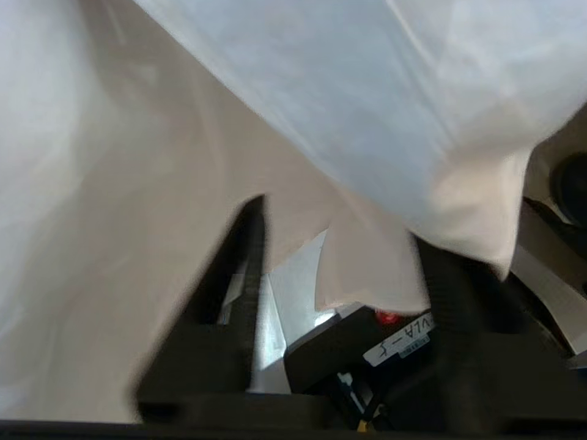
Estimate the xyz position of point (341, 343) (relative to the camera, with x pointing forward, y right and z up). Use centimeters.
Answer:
(45.5, 5.6, -14.3)

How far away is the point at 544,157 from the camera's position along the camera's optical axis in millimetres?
680

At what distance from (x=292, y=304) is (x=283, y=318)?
1.9 cm

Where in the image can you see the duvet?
(371,92)

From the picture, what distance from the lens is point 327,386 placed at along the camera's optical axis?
1.515ft

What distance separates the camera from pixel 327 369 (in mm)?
456

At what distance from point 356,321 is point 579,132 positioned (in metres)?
0.562

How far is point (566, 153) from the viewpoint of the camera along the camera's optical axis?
0.683 m

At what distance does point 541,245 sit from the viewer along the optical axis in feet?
1.500

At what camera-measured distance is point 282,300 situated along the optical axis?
455mm

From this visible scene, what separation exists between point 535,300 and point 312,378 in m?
0.280

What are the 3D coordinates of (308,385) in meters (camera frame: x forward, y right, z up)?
(0.458, 0.017, -0.194)

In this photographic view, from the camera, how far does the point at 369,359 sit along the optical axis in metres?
0.461

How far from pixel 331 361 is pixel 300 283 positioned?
9.8 centimetres

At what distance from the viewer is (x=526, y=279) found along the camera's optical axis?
45.0 centimetres
